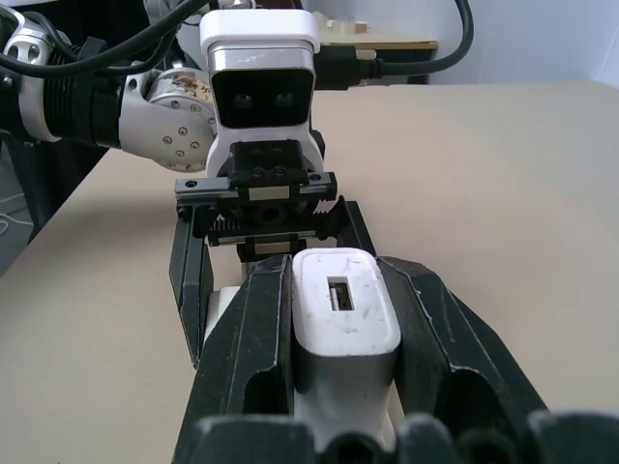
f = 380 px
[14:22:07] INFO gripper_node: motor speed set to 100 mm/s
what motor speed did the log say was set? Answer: 100 mm/s
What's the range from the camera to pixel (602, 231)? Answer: around 278 millimeters
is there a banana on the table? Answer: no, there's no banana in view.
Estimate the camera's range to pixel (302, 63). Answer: around 149 millimeters
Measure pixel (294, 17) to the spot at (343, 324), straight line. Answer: around 125 millimeters
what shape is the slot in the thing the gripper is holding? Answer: it's a small rectangle.
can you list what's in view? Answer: there's a robot arm with a black gripper, a white block-like thing with a slot, some black cables and a pale table.
